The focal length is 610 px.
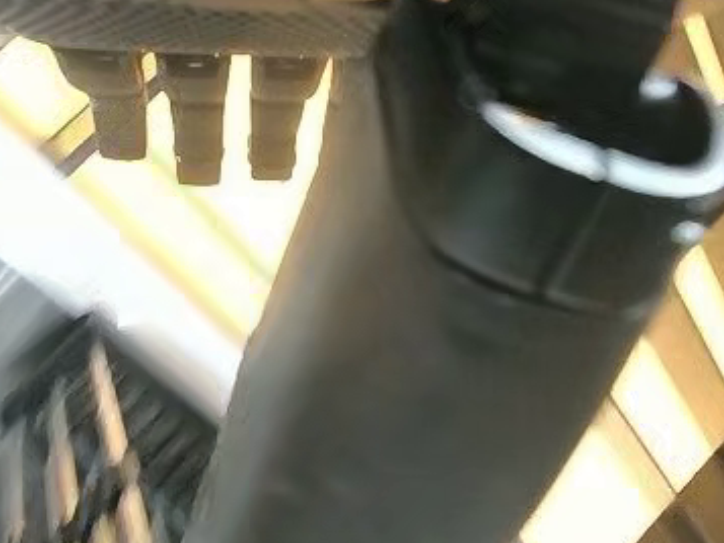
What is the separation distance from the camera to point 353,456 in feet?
0.254

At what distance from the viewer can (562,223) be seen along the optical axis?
0.177ft

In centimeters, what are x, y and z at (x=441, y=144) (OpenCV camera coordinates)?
(0.7, -1.1, 5.4)

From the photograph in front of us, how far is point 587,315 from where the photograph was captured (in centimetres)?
6.0

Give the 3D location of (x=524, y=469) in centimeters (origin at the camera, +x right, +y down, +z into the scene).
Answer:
(1.8, 2.2, 7.6)

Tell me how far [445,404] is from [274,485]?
0.029 metres

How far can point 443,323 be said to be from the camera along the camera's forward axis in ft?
0.205

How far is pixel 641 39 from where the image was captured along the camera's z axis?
0.180ft

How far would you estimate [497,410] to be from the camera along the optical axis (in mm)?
69

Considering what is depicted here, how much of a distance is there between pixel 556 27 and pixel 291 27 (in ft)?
0.098

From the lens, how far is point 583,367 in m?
0.064

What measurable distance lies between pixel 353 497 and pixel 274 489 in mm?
11

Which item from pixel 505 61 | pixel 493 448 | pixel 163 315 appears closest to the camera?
pixel 505 61

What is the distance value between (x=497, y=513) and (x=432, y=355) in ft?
0.093

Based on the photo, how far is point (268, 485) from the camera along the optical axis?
3.35 inches

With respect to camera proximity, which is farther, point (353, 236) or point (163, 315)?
point (163, 315)

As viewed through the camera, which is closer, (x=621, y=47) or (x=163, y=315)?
(x=621, y=47)

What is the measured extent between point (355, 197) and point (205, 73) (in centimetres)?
5.7

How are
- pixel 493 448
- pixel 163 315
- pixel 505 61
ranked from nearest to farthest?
pixel 505 61
pixel 493 448
pixel 163 315

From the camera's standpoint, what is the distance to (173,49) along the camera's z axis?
0.077 m

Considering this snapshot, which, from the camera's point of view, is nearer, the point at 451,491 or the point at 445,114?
the point at 445,114

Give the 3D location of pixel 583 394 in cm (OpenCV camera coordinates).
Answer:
(2.2, 1.2, 6.7)

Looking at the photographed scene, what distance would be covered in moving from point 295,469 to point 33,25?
6.3cm
